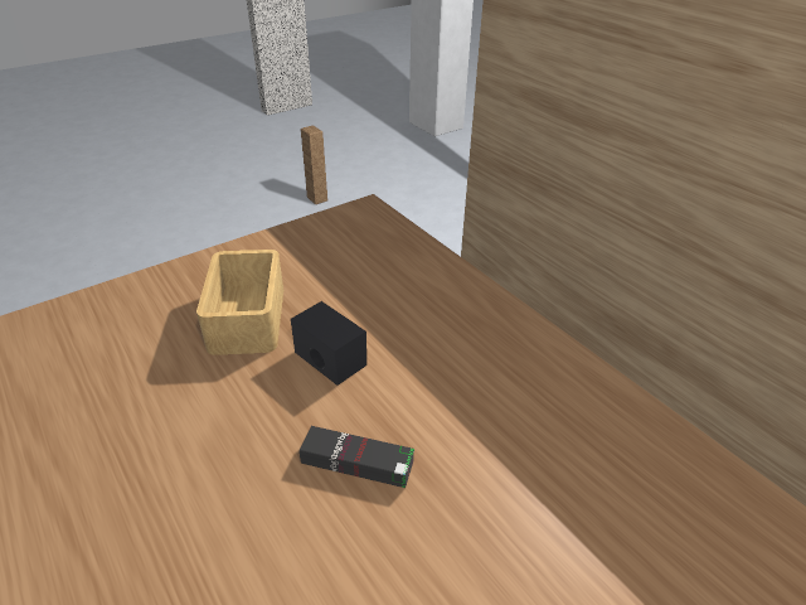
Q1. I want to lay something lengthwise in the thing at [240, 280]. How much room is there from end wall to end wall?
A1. 12.3 centimeters

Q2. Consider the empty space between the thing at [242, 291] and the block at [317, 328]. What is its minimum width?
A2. 2.6 centimeters

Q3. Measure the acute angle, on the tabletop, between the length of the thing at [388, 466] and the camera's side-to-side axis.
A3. 15 deg

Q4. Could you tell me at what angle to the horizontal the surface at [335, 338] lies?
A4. 0 deg

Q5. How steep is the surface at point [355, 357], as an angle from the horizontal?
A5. 90 deg

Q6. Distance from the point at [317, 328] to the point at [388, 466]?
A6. 19.2 centimeters

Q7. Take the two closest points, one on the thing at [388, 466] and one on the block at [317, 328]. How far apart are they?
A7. 8.0 centimeters

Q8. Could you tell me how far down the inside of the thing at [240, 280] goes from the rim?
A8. 5.4 centimeters

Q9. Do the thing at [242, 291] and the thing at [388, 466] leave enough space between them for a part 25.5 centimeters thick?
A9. no

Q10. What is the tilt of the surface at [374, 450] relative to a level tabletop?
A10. 0 deg

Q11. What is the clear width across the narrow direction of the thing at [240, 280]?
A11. 7.2 centimeters

